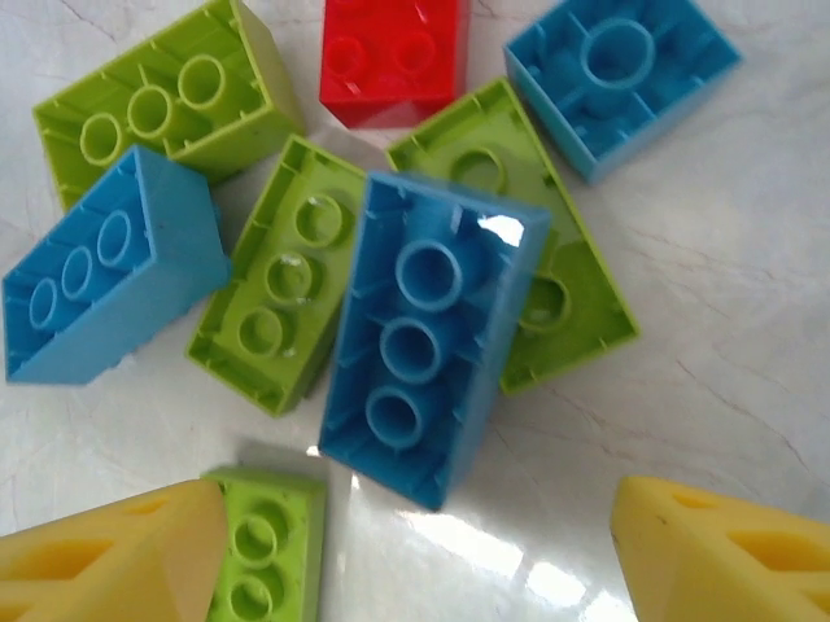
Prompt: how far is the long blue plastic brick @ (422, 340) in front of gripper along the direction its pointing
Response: 25 millimetres.

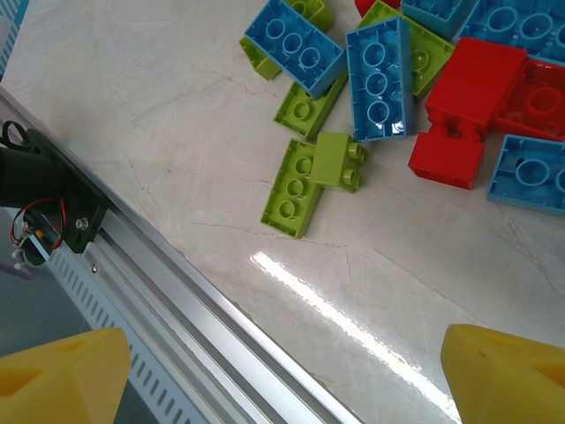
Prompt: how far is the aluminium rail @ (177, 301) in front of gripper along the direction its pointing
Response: 165 millimetres.

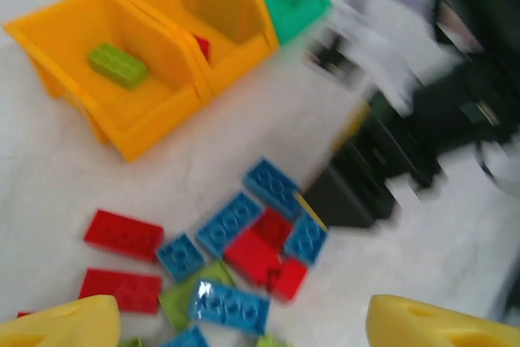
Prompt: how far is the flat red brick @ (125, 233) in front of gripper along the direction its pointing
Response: 185 millimetres.

